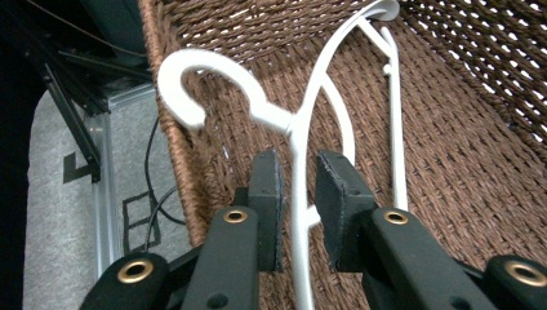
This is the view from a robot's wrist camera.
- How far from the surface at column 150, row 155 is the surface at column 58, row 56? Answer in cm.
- Straight line: 49.2 cm.
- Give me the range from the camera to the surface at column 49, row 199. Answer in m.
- It's about 1.118 m away.
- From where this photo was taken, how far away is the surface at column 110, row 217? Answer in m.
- Estimated at 1.059 m.
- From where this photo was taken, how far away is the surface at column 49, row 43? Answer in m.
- Somewhere near 1.008 m.
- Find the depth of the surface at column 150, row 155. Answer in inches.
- Its depth is about 46.9 in.
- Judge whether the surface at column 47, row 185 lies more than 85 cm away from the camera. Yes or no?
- Yes.
